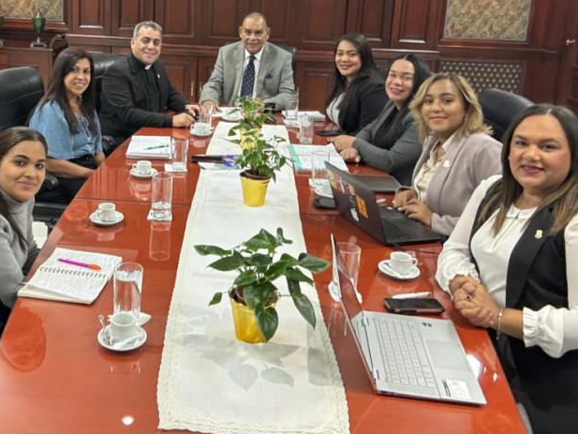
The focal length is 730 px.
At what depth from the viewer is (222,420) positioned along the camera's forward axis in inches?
51.1

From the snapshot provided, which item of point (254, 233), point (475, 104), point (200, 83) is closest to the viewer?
point (254, 233)

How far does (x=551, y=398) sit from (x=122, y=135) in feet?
10.00

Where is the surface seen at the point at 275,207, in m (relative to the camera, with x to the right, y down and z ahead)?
(-0.05, -0.03, 2.56)

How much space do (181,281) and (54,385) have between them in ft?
1.79

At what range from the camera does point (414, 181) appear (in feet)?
9.57

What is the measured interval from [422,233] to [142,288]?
3.25 feet

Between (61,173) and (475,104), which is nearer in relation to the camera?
(475,104)

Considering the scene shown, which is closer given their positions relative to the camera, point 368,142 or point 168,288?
point 168,288

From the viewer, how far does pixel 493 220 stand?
199cm

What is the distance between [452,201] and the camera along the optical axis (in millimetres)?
2656

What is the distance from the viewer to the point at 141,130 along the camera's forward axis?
3.72 metres

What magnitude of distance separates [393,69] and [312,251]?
154cm

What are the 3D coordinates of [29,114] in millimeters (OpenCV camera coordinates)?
(-1197, -471, 3386)

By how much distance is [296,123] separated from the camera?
404cm

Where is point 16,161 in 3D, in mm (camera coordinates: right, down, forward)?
(-803, -163, 2163)

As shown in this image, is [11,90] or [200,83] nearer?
[11,90]

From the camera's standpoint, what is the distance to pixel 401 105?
3439 millimetres

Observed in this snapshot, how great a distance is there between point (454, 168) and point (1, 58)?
4848 mm

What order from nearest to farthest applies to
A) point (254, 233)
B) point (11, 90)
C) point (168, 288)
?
point (168, 288), point (254, 233), point (11, 90)

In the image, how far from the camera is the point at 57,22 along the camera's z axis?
6476 mm

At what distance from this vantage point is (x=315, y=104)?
639 cm

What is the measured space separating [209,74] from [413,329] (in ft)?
16.3
